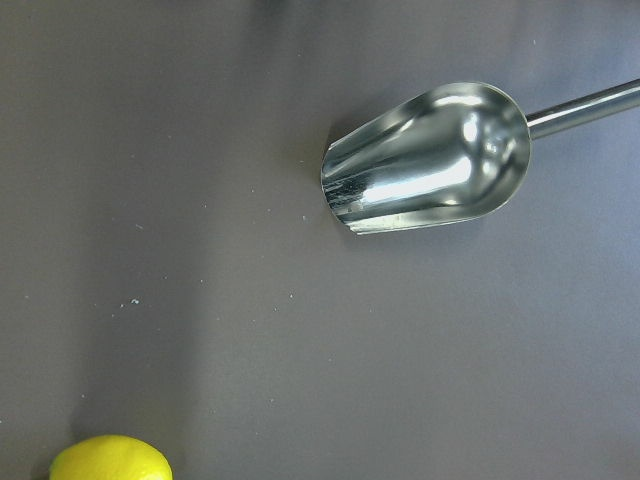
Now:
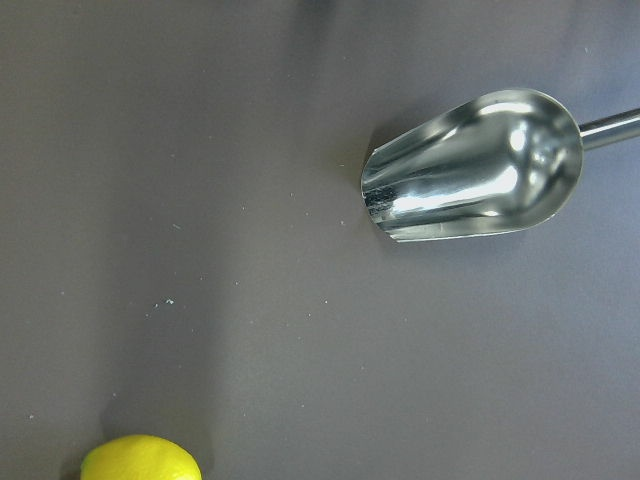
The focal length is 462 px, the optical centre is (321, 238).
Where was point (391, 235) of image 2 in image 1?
[351, 228]
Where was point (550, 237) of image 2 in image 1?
[507, 225]
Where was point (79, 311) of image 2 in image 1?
[43, 314]
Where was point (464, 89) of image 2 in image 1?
[418, 83]
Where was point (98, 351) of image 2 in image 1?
[64, 353]
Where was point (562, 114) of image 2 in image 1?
[510, 105]
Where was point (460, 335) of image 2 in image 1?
[424, 324]
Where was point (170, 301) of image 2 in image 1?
[135, 301]
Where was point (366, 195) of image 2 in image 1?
[326, 189]
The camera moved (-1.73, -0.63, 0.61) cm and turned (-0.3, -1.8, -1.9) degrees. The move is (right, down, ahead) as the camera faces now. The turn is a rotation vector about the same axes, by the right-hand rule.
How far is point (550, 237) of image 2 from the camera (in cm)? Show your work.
Match in image 1: (507, 225)
Lens distortion: small
Without the rotation = (507, 225) rotated by (0.3, 1.8, 1.9) degrees = (524, 229)
Parallax in x = 524 - 550 = -26 px
Pixels from centre = 524 - 321 = 203 px
Depth = (focal length * move right - pixels from centre * move ahead) / parallax = (462 * (-1.73) - 203 * 0.61) / (-26) = (-799.26 - 123.83) / (-26) = -923.09 / (-26) = 35.5 cm
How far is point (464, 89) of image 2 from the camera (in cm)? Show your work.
Match in image 1: (418, 83)
Lens distortion: small
Without the rotation = (418, 83) rotated by (0.3, 1.8, 1.9) degrees = (439, 83)
Parallax in x = 439 - 464 = -25 px
Pixels from centre = 439 - 321 = 118 px
Depth = (focal length * move right - pixels from centre * move ahead) / parallax = (462 * (-1.73) - 118 * 0.61) / (-25) = (-799.26 - 71.98) / (-25) = -871.24 / (-25) = 34.8 cm
